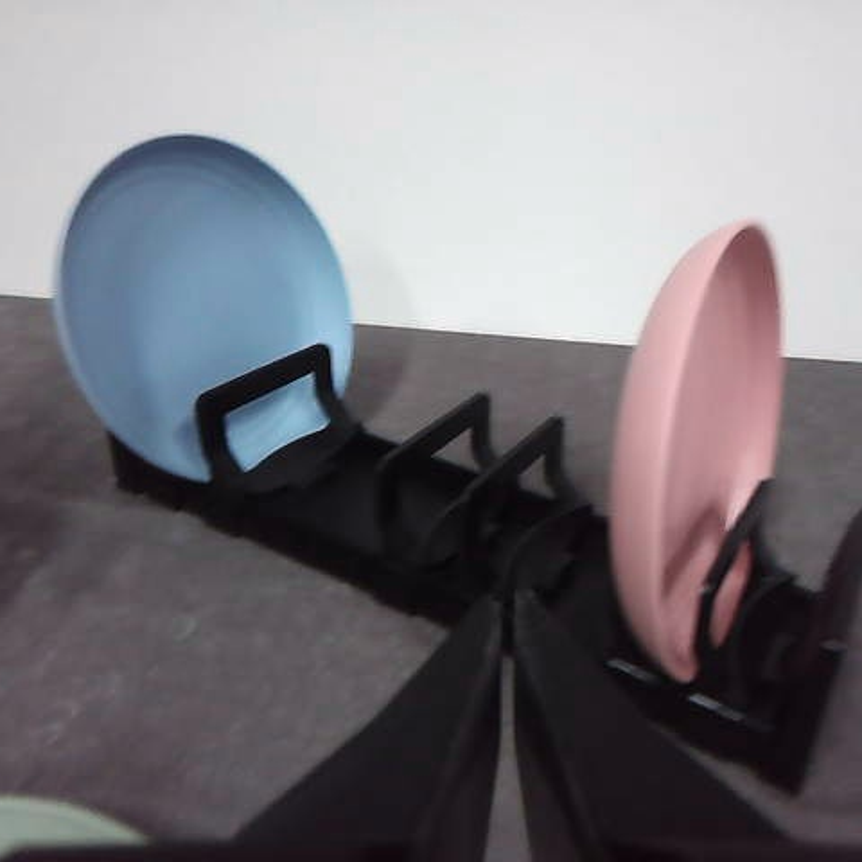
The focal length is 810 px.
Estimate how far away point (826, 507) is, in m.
0.529
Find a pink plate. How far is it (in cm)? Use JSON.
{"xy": [697, 426], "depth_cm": 39.0}
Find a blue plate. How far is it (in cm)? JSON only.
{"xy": [198, 270], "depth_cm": 48.3}
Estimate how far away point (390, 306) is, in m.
0.751
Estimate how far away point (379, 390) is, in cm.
63.1
